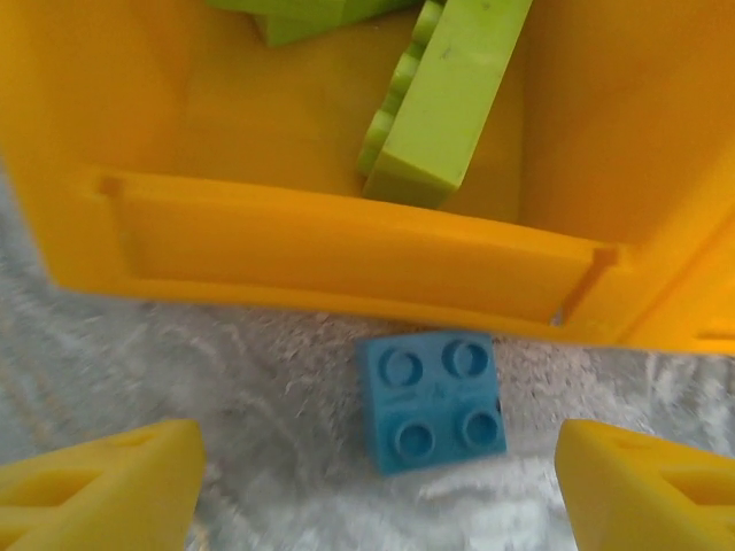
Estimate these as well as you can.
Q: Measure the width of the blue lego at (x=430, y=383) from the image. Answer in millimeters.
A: 32 millimeters
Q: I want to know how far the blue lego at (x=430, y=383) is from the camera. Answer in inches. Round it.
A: 4 inches
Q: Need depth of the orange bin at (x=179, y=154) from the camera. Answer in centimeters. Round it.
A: 12 centimeters
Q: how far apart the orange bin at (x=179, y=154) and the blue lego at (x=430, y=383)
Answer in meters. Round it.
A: 0.09 meters
